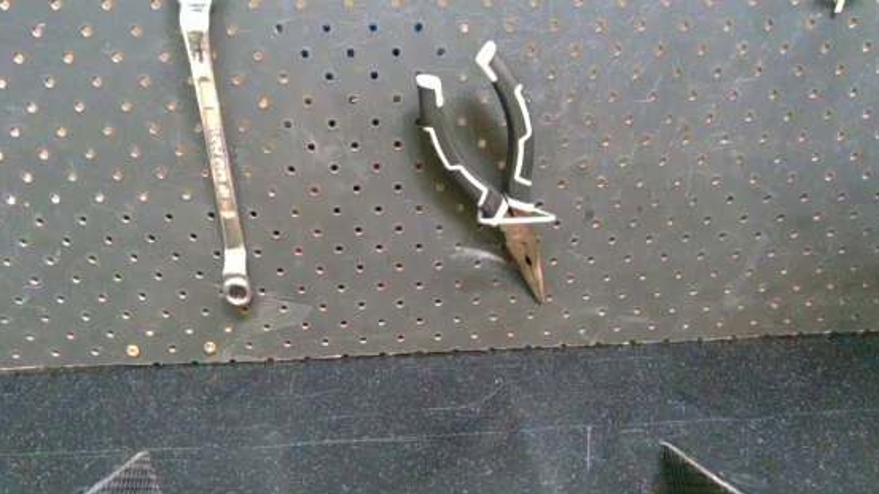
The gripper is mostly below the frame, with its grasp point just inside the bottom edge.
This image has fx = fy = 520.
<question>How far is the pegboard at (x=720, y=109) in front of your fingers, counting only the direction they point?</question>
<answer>~10.7 in.</answer>
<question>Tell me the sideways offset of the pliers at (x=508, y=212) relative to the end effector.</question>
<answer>2.1 in right.</answer>
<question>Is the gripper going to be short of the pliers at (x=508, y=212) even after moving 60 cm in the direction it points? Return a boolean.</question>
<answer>False</answer>
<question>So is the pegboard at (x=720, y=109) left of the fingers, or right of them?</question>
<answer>Right.</answer>
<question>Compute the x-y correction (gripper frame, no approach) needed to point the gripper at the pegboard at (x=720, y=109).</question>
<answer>7.2 in right, then 1.3 in up.</answer>
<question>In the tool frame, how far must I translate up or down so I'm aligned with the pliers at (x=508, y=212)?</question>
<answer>1.0 in down.</answer>
